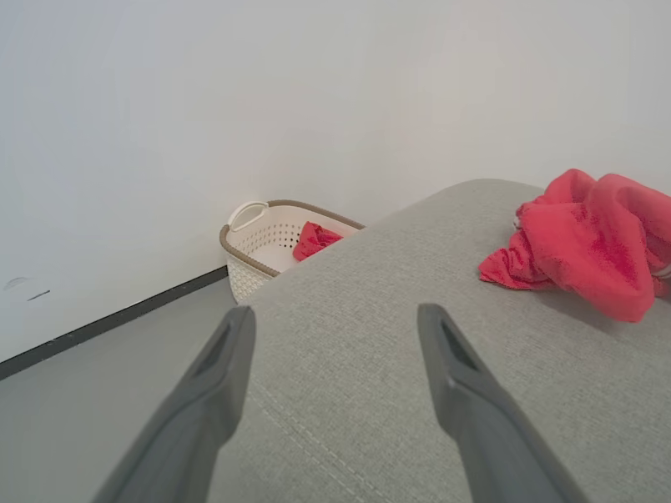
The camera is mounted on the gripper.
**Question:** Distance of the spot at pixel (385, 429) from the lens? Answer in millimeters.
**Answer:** Depth: 233 mm.

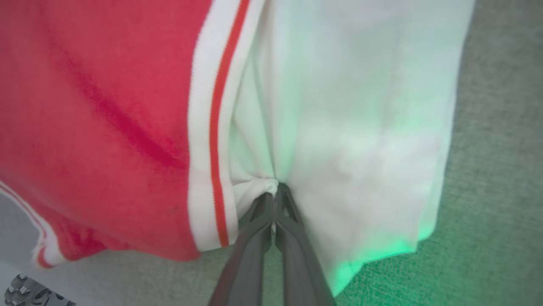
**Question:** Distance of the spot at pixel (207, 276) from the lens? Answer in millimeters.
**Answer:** Depth: 97 mm.

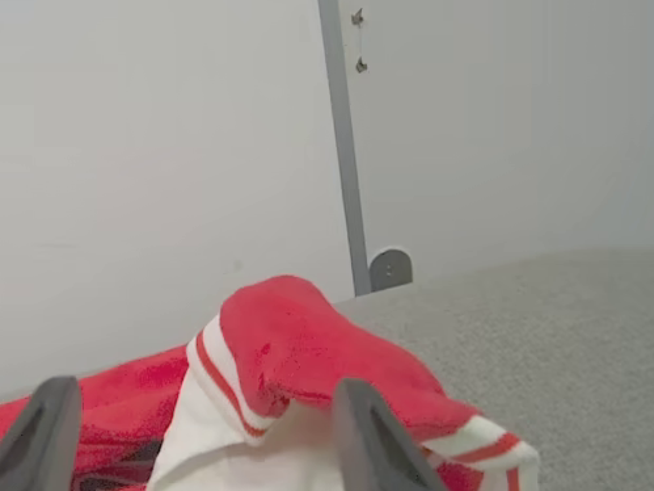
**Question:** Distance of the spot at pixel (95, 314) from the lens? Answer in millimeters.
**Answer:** Depth: 533 mm.

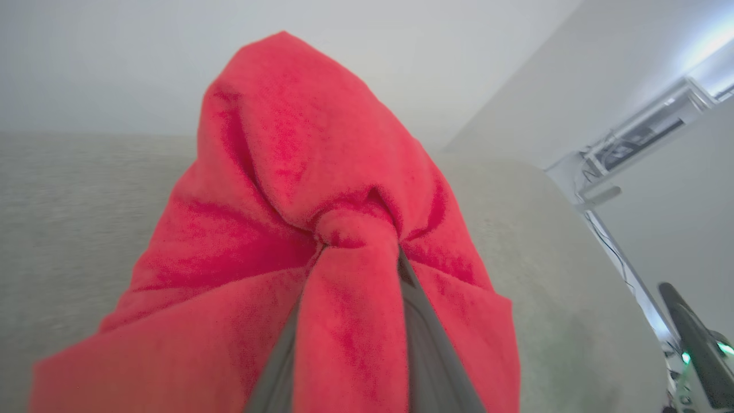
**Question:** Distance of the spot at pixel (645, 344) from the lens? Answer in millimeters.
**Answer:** Depth: 453 mm.

